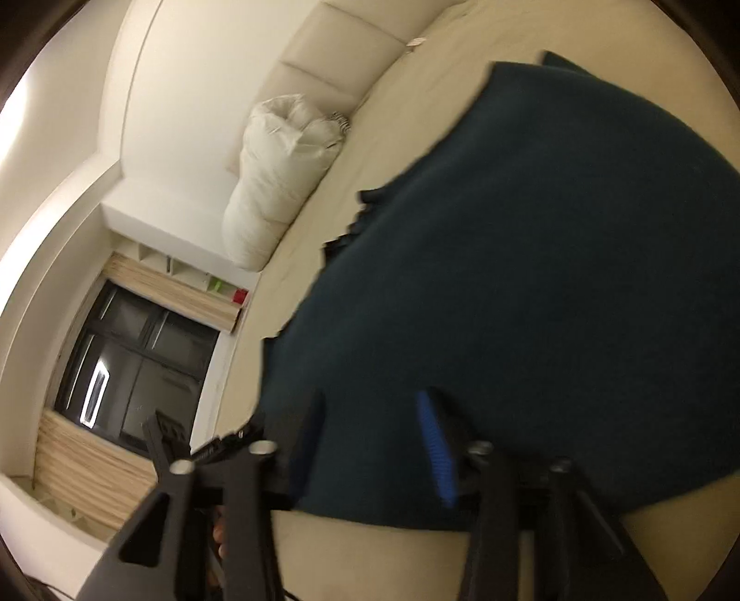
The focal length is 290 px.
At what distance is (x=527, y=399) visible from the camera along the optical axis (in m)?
0.090

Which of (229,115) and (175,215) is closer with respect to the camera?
(229,115)

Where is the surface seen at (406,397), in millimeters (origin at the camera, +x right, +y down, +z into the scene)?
(18, 40, 143)

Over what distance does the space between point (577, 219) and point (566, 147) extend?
0.047 metres

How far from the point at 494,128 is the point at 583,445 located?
0.588 ft

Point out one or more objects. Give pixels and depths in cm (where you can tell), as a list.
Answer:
- dark window (134,365)
- garment (531,278): 10.2 cm
- white pillow (282,176): 103.0 cm

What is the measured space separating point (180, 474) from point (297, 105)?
1558 mm

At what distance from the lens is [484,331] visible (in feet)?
0.387

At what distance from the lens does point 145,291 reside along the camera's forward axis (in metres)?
2.290

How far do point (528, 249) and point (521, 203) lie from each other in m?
0.026

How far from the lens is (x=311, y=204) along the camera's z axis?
0.969 metres

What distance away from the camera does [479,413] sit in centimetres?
10.4

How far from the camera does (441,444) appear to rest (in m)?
0.082

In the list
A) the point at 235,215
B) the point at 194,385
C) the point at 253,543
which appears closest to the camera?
the point at 253,543

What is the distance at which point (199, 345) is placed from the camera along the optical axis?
2713mm

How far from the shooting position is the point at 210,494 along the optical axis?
0.061 meters

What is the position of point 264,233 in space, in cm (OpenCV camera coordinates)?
(-52.4, -42.5, 128.4)

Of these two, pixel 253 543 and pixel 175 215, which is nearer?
pixel 253 543
